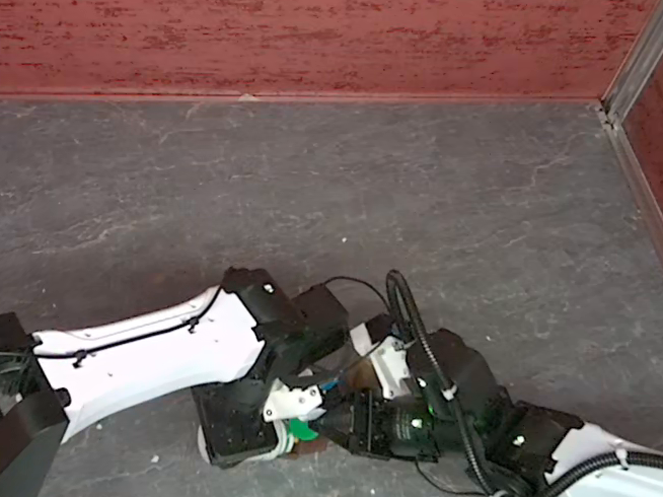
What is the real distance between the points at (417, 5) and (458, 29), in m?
0.087
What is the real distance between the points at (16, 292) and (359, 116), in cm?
61.1
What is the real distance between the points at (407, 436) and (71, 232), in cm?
56.4
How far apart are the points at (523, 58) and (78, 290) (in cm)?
79.5
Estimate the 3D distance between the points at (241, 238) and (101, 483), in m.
0.378
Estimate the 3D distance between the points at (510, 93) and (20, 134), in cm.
83.4
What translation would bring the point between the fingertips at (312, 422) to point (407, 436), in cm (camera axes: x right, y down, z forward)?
8.3, -2.0, -9.9
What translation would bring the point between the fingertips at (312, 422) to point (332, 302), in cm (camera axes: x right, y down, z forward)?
0.5, -15.6, -12.2
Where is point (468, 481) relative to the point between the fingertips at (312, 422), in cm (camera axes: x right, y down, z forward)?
18.6, 8.0, 3.4
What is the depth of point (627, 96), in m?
1.234
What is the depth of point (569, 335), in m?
0.974
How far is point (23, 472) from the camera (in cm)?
46.6
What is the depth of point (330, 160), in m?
1.162
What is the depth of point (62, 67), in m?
1.231
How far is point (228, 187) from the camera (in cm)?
113.2
